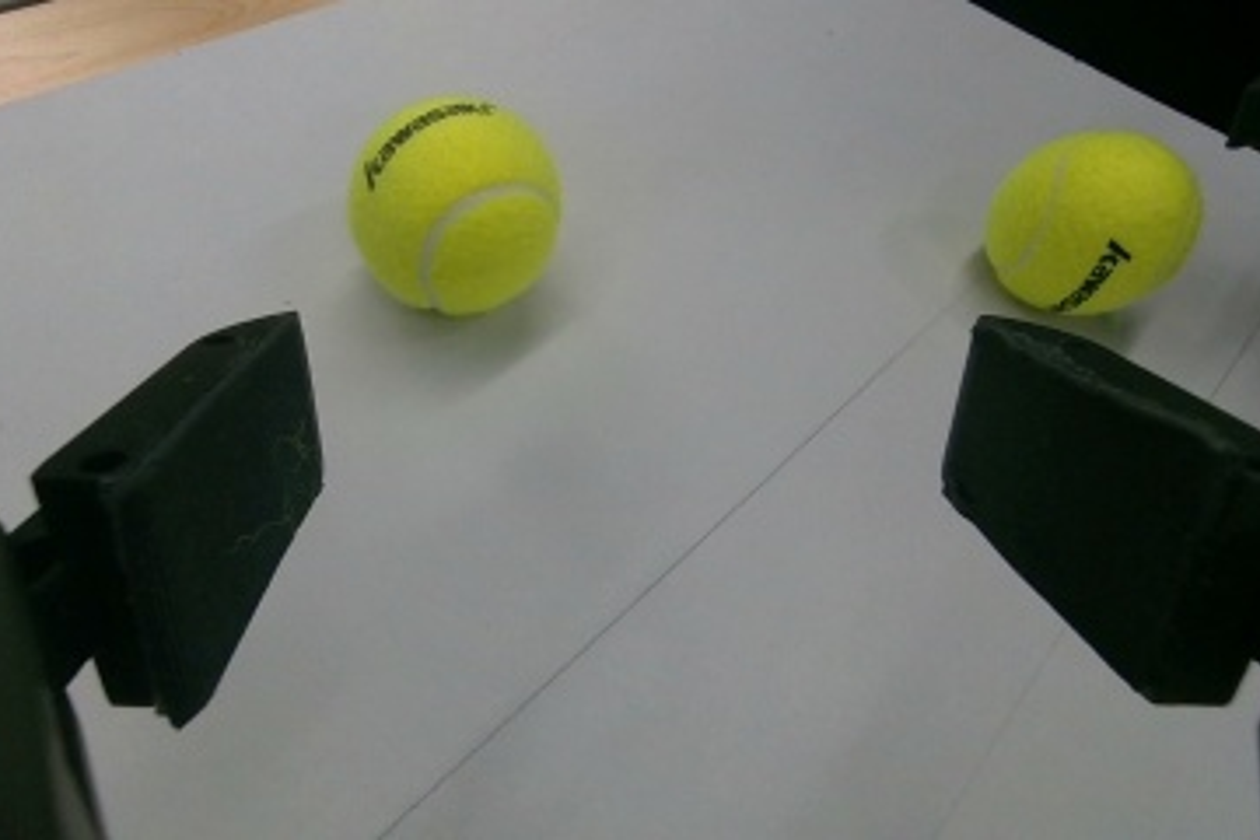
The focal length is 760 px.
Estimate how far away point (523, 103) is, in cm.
32.9
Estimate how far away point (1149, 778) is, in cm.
20.4
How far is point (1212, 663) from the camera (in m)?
0.070
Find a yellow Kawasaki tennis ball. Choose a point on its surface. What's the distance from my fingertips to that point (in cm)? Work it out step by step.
Where the fingertips would meet: pixel (617, 387), depth ≈ 10.8 cm
Yellow Kawasaki tennis ball: pixel (1097, 201), depth ≈ 25.6 cm
Forward = object depth - fingertip depth = 25.6 - 10.8 = 14.8 cm
Right of the fingertips ≈ 17.0 cm
Down from the fingertips ≈ -7.0 cm
Total distance = sqrt(forward^2 + right^2 + down^2) = sqrt(14.8^2 + 17.0^2 + (-7.0)^2) = 23.6 cm
